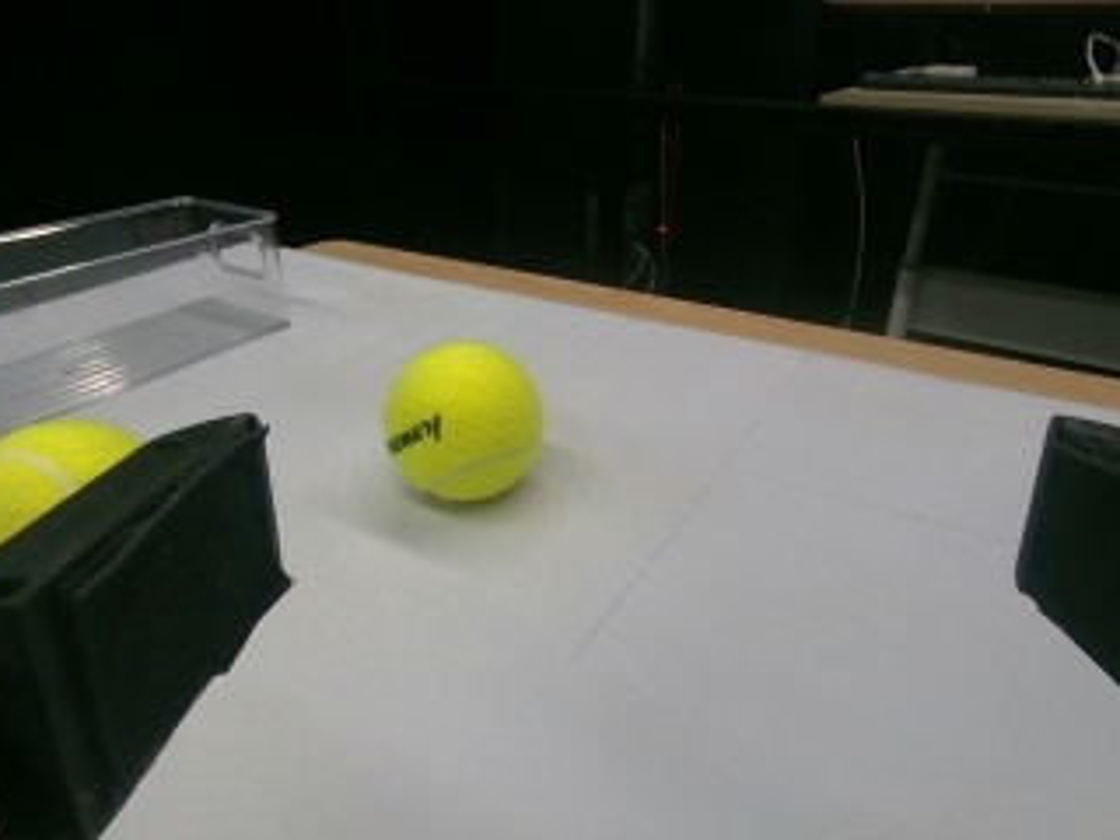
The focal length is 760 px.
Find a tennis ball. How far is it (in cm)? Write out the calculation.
Location: (463, 411)
Endpoints: (383, 420), (540, 420)
Size in pixels = 540 - 383 = 157 px
Real size ≈ 6.2 cm
Depth = focal length · real size / size in pixels = 760 · 6.2 / 157 = 30.0 cm
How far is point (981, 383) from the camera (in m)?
0.45
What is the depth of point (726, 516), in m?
0.31
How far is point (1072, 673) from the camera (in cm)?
23.9
